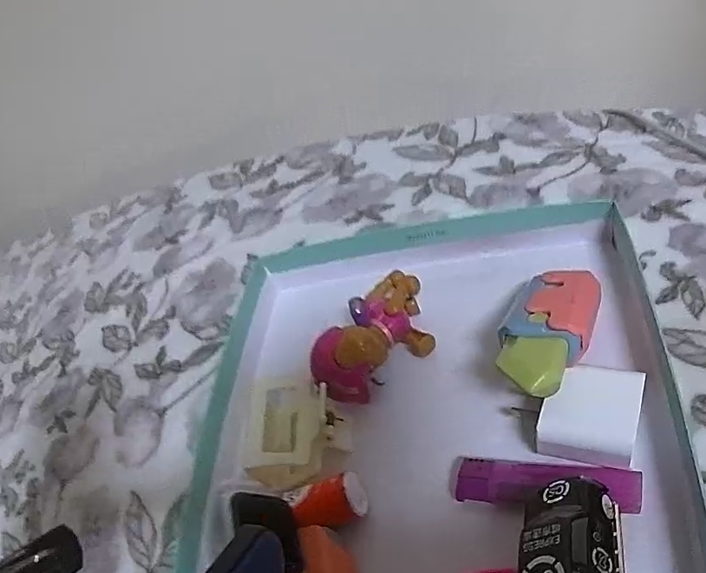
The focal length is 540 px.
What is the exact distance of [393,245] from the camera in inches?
13.09

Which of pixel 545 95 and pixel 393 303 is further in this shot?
pixel 545 95

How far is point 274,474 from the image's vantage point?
23.9 centimetres

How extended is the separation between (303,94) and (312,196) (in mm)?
132

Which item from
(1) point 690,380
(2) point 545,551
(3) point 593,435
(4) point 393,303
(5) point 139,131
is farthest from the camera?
(5) point 139,131

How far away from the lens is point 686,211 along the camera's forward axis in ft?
0.974

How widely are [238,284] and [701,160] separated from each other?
1.175 feet

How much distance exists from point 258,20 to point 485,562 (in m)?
0.491

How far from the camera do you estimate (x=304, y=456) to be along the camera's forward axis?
23.9 cm

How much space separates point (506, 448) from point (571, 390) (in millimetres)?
43

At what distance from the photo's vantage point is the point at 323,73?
0.491 meters

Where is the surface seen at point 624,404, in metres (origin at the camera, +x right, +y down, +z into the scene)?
(0.110, 0.047, 0.193)

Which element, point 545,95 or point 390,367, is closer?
point 390,367

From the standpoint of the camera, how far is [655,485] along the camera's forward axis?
18.8 centimetres

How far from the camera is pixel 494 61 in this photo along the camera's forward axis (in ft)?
1.454

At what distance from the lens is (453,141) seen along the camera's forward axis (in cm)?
44.2

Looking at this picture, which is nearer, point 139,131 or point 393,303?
point 393,303

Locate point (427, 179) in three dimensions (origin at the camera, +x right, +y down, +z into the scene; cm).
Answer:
(5.5, -8.4, 41.1)

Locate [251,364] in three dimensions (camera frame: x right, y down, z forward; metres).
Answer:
(-0.063, 0.045, 0.319)

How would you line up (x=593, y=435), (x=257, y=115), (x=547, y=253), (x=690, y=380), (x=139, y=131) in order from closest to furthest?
(x=593, y=435)
(x=690, y=380)
(x=547, y=253)
(x=257, y=115)
(x=139, y=131)

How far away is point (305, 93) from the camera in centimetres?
50.9

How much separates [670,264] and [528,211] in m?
0.091

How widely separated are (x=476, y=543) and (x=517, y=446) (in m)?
0.050
